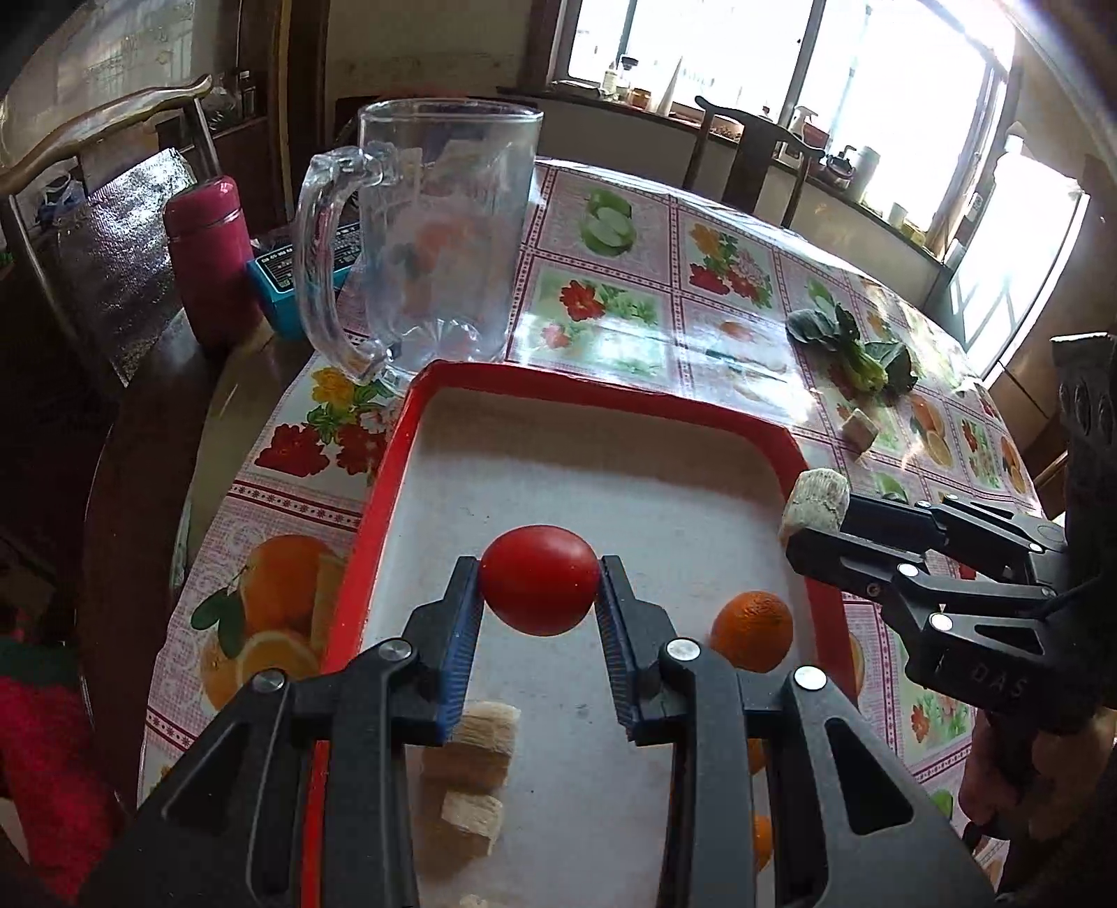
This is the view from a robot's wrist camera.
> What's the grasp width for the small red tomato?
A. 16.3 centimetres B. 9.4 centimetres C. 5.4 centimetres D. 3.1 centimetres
D
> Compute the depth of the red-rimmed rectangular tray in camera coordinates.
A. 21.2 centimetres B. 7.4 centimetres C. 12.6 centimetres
A
